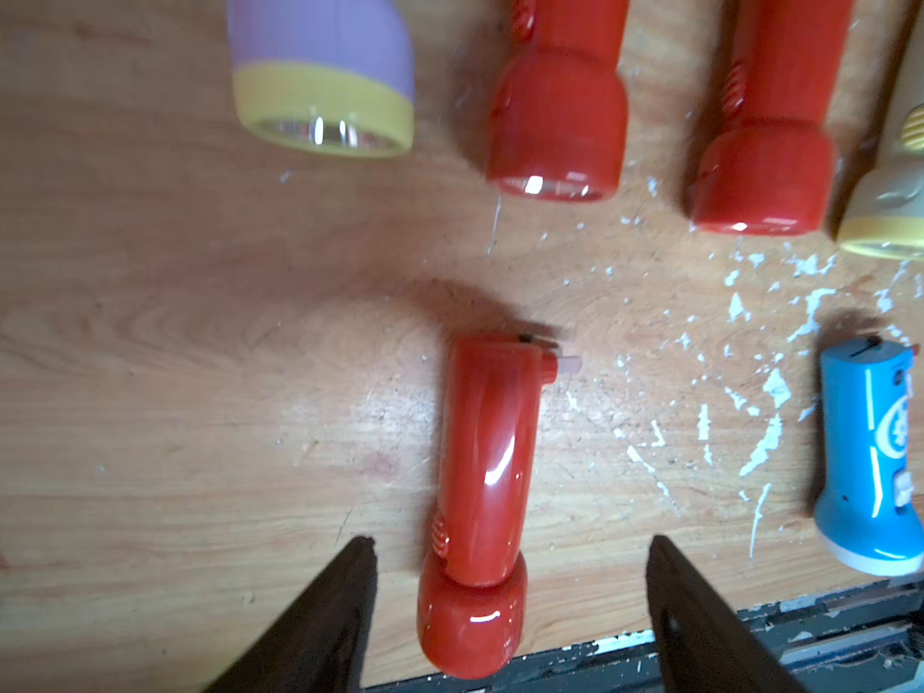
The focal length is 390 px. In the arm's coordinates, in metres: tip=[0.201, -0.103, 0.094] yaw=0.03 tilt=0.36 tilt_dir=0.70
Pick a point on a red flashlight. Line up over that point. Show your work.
Red flashlight: at (481, 455)
Where the gripper would land: (472, 457)
Offset right in the picture: about 0.003 m
Offset up in the picture: about 0.000 m
Picture right, in the arm's axes = (cos(yaw), sin(yaw)) = (cos(0.03), sin(0.03)) = (1.000, 0.030)
Picture up, in the arm's axes = (-sin(yaw), cos(yaw)) = (-0.030, 1.000)
Move = offset right * picture right + offset up * picture up = 0.003 * (1.000, 0.030) + 0.000 * (-0.030, 1.000) = (0.003, 0.000) m
Goal = tip + move = (0.201, -0.103) + (0.003, 0.000) = (0.204, -0.103) m
Distance to move = sqrt(0.003^2 + 0.000^2) = 0.003 m
Lined up already (within 0.02 m)? 0.003 < 0.02, so yes
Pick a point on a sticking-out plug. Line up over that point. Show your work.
Sticking-out plug: at (567, 363)
Where the gripper would land: (472, 457)
Offset right in the picture: about 0.051 m
Offset up in the picture: about 0.017 m
Picture right, in the arm's axes = (cos(yaw), sin(yaw)) = (cos(0.03), sin(0.03)) = (1.000, 0.030)
Picture up, in the arm's axes = (-sin(yaw), cos(yaw)) = (-0.030, 1.000)
Move = offset right * picture right + offset up * picture up = 0.051 * (1.000, 0.030) + 0.017 * (-0.030, 1.000) = (0.050, 0.019) m
Goal = tip + move = (0.201, -0.103) + (0.050, 0.019) = (0.251, -0.084) m
Distance to move = sqrt(0.050^2 + 0.019^2) = 0.053 m
Lined up already (within 0.02 m)? 0.053 >= 0.02, so no
